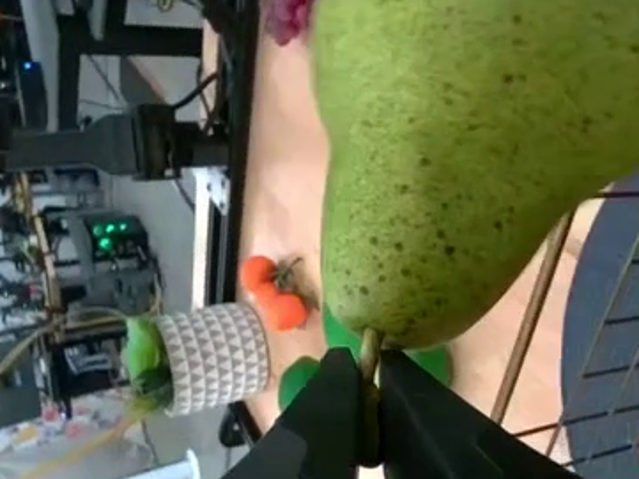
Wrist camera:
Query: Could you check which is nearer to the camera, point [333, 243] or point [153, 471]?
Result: Point [333, 243].
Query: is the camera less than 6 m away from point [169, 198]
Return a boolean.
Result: True
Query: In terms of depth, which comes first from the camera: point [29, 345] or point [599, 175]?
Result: Point [599, 175].
